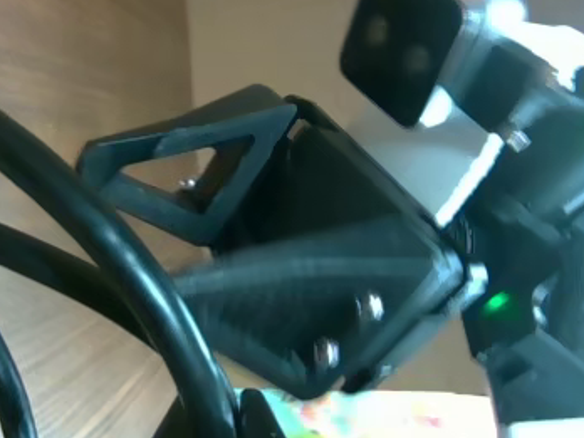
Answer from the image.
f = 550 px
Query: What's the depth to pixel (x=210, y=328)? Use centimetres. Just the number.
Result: 14.0
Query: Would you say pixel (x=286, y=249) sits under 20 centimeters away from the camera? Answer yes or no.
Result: yes
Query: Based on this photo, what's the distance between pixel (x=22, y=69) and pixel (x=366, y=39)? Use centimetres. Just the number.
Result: 39.7
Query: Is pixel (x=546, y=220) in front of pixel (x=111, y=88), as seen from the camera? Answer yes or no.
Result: yes
